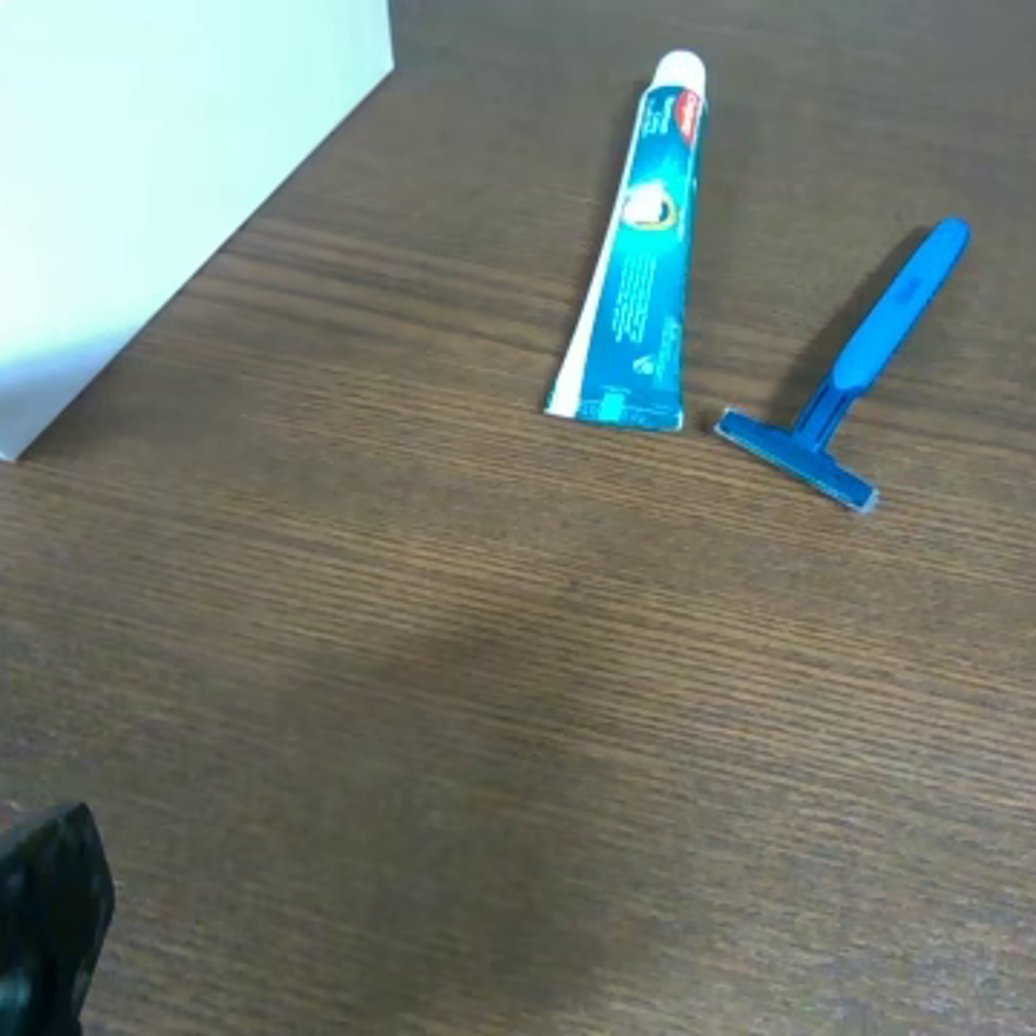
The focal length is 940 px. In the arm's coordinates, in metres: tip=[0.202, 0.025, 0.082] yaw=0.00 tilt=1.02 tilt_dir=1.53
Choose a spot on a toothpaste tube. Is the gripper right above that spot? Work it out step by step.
Toothpaste tube: at (617, 378)
Spot straight below the gripper: (527, 980)
Gap right in the image ≈ 0.020 m
Gap up in the image ≈ 0.140 m
Image right, in the arm's axes = (cos(yaw), sin(yaw)) = (cos(0.00), sin(0.00)) = (1.000, 0.000)
Image up, in the arm's axes = (-sin(yaw), cos(yaw)) = (0.000, 1.000)
Move = gap right × image right + gap up × image up = 0.020 × (1.000, 0.000) + 0.140 × (0.000, 1.000) = (0.020, 0.140) m
Target = tip + move = (0.202, 0.025) + (0.020, 0.140) = (0.222, 0.165) m
Length of the move = √(0.020² + 0.140²) = 0.141 m
Lined up (within 0.02 m)? 0.141 ≥ 0.02, so no
